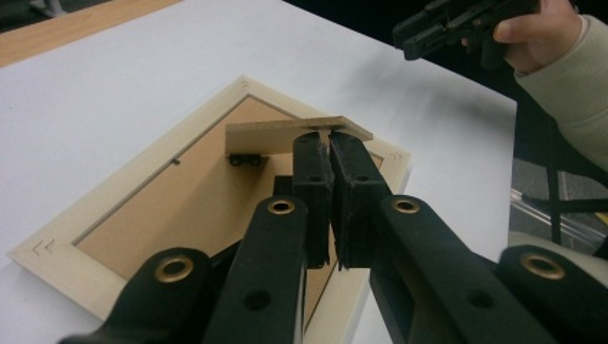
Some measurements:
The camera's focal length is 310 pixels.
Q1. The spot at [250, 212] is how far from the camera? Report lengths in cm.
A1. ~23.7 centimetres

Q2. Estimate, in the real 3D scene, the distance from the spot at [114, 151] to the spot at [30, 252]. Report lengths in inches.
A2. ~4.1 inches

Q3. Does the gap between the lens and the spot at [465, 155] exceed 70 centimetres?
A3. No

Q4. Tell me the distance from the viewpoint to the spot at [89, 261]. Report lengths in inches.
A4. ~7.4 inches

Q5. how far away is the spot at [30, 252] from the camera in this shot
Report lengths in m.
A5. ~0.184 metres

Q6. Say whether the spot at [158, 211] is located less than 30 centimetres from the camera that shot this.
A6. Yes

